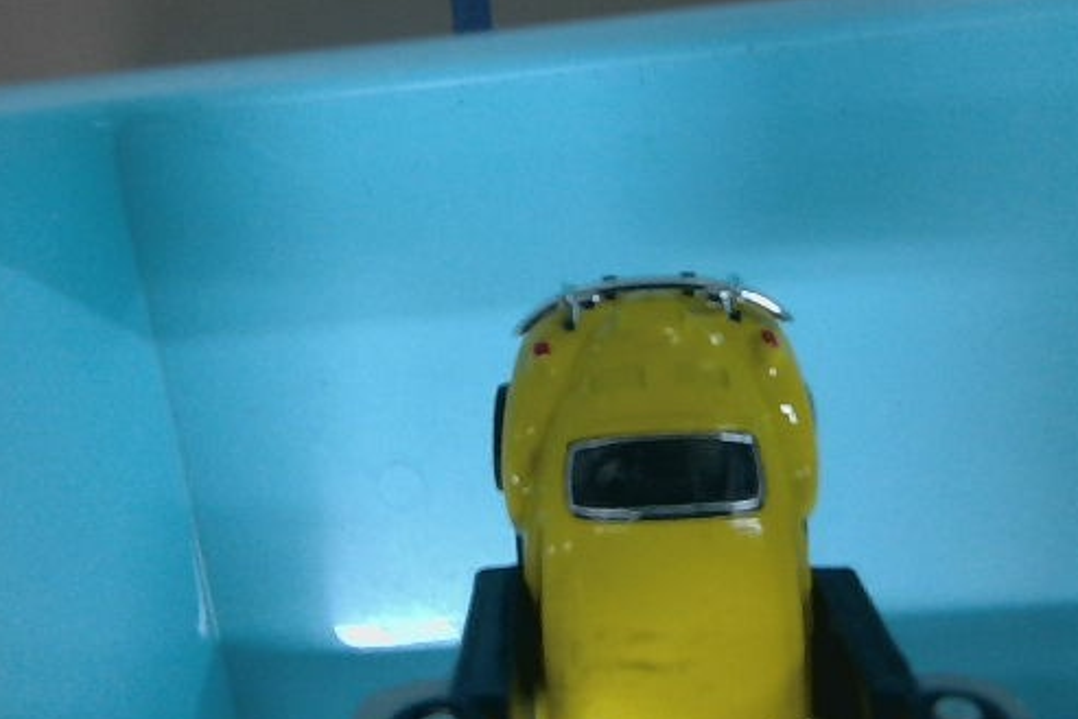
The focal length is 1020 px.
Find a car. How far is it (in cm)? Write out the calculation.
Position in the image: (657, 444)
Edge pixels: (517, 529), (805, 529)
Size in pixels = 805 - 517 = 288 px
Real size ≈ 4.0 cm
Depth = focal length × real size / size in pixels = 1020 × 4.0 / 288 = 14.2 cm
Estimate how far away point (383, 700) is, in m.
0.115
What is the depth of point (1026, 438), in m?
0.280
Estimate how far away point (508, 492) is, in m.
0.146
